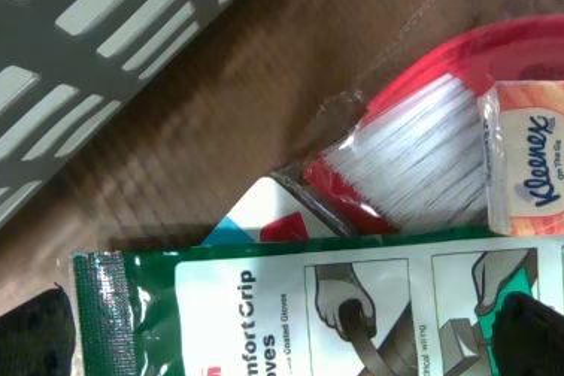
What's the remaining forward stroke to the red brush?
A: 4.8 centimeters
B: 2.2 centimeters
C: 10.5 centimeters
C
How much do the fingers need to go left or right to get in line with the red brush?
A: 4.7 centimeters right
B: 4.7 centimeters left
A
